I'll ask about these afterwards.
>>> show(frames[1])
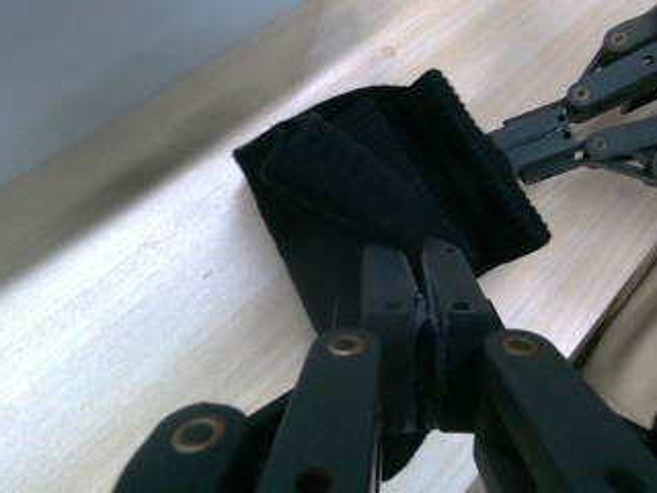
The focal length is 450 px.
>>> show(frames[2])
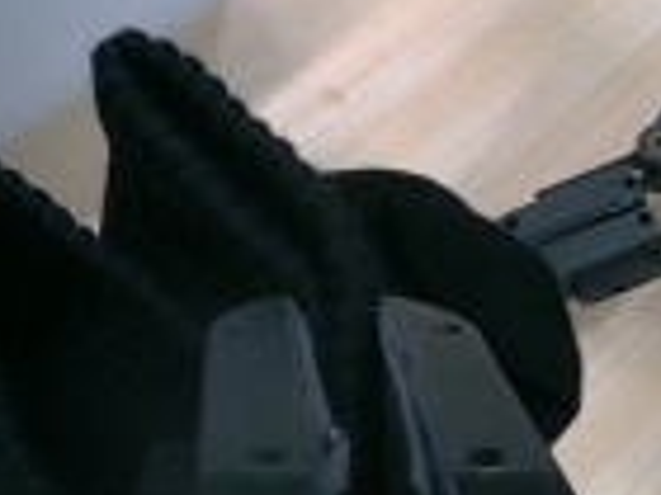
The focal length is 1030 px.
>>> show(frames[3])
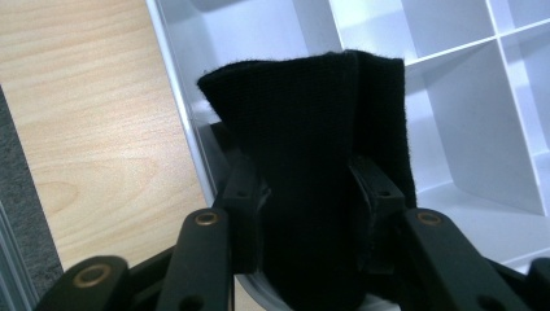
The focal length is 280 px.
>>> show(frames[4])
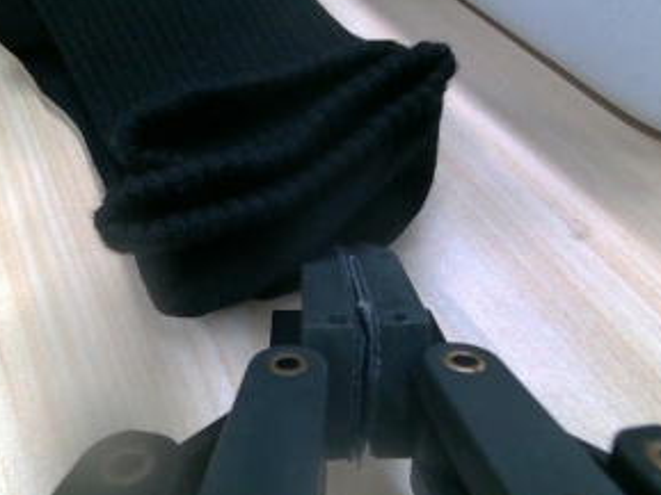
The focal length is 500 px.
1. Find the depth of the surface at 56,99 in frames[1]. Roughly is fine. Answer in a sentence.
The surface at 56,99 in frames[1] sits 13 cm from the camera.
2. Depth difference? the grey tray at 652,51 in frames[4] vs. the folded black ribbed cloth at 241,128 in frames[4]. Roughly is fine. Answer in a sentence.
How much farther the grey tray at 652,51 in frames[4] is than the folded black ribbed cloth at 241,128 in frames[4] from the camera: 4 cm.
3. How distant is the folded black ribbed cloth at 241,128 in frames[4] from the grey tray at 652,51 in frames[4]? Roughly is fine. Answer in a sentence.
The actual distance between the grey tray at 652,51 in frames[4] and the folded black ribbed cloth at 241,128 in frames[4] is close to 10 cm.
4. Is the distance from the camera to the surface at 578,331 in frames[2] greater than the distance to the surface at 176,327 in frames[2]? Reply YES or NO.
YES
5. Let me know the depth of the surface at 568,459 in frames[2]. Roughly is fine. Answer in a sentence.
As far as I can tell, the surface at 568,459 in frames[2] is 25 cm from the camera.
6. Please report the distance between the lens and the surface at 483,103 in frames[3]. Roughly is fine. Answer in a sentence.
Seen from the camera, the surface at 483,103 in frames[3] lies at a depth of 13 cm.
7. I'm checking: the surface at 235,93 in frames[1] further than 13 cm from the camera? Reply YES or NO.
YES
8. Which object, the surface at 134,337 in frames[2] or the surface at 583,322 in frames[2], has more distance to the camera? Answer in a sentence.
In terms of distance to the camera, between the surface at 134,337 in frames[2] and the surface at 583,322 in frames[2] the larger belongs to the surface at 583,322 in frames[2].
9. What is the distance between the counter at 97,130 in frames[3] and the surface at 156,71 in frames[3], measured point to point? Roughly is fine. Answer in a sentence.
The distance separating the counter at 97,130 in frames[3] and the surface at 156,71 in frames[3] is roughly 5 cm.
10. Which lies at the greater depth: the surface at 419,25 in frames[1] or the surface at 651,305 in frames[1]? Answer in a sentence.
As for the surface at 419,25 in frames[1] and the surface at 651,305 in frames[1], the farther away is the surface at 651,305 in frames[1].
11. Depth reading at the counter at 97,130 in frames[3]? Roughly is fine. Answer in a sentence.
The range from the camera to the counter at 97,130 in frames[3] is 16 cm.
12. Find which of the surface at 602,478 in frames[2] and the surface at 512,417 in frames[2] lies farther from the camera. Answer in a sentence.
Between the surface at 602,478 in frames[2] and the surface at 512,417 in frames[2], the one lying at greater depth is the surface at 602,478 in frames[2].
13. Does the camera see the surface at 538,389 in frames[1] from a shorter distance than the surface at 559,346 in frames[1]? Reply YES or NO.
YES
